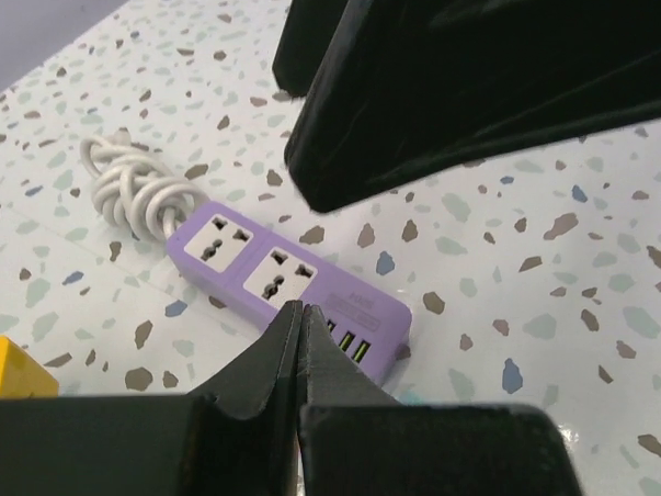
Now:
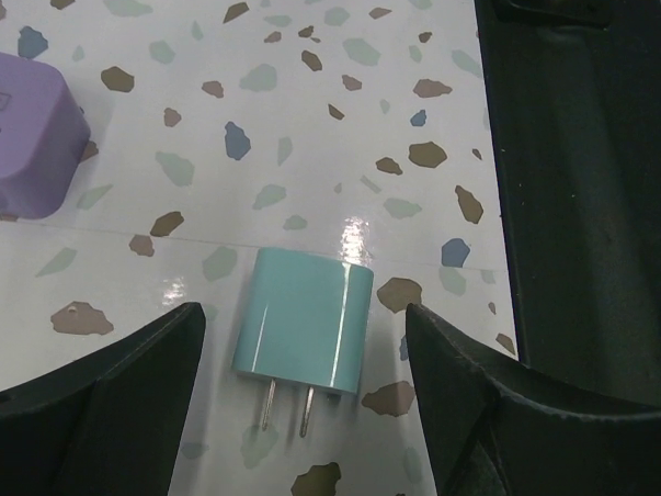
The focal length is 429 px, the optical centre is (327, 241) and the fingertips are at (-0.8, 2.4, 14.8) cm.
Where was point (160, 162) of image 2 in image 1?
[451, 377]
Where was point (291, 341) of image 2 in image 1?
out of view
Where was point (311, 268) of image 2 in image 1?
out of view
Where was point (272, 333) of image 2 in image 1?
out of view
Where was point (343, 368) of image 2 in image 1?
out of view
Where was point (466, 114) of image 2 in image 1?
out of view
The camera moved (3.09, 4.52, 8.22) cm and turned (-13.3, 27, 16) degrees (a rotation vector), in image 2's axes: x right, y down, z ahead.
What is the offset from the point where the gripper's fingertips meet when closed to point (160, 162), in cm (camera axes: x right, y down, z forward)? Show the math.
Same point in image 1: (451, 377)
Lens distortion: small
Corrected for the turn = (451, 377) rotated by (13.3, -27, -16) degrees = (262, 261)
Disparity in x = 262 - 160 = 102 px
Pixels from centre = 262 - 327 = -65 px
Depth = (focal length * move right - pixels from centre * move ahead) / disparity = (429 * 3.09 - (-65) * 8.22) / 102 = (1325.61 - (-534.3)) / 102 = 1859.91 / 102 = 18.2 cm
Right of the camera = (x - centre x) * depth / focal length = (160 - 327) * 18.2 / 429 = -7.1 cm
Down from the camera = (y - centre y) * depth / focal length = (162 - 241) * 18.2 / 429 = -3.4 cm
From the fingertips = (right, down, depth) - fingertips = (-7.1, -3.4, 18.2) - (-0.8, 2.4, 14.8) = (-6.3, -5.8, 3.4) cm
Between the fingers? no
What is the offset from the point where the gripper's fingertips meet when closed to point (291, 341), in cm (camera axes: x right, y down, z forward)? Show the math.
Same point in image 1: out of view, so can't triangulate
Depth ~ 13.6 cm
Right of the camera = (x - centre x) * depth / focal length = (291 - 327) * 13.6 / 429 = -1.1 cm
Down from the camera = (y - centre y) * depth / focal length = (341 - 241) * 13.6 / 429 = 3.2 cm
From the fingertips = (right, down, depth) - fingertips = (-1.1, 3.2, 13.6) - (-0.8, 2.4, 14.8) = (-0.3, 0.8, -1.2) cm
Between the fingers? yes
